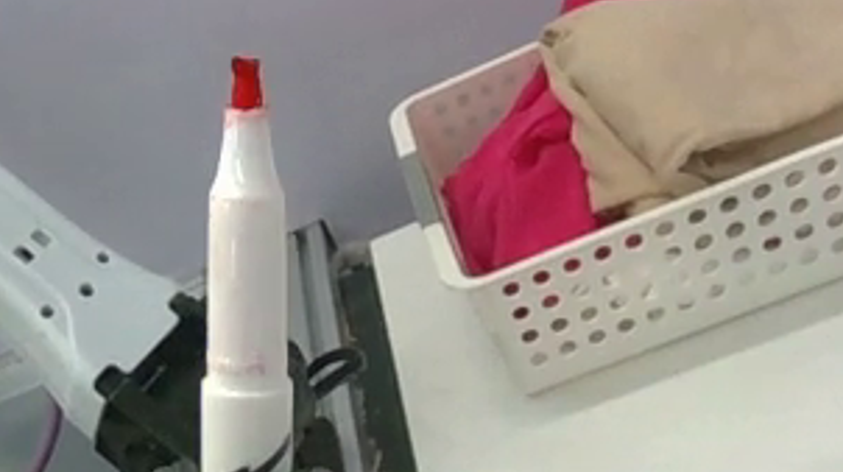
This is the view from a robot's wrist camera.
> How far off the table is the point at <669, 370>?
~0.000 metres
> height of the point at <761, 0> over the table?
~0.098 metres
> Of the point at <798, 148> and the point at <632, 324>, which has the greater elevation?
the point at <798, 148>
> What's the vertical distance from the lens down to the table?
~0.407 metres
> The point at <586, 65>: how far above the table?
~0.113 metres
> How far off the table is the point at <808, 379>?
~0.000 metres
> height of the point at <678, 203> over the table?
~0.082 metres
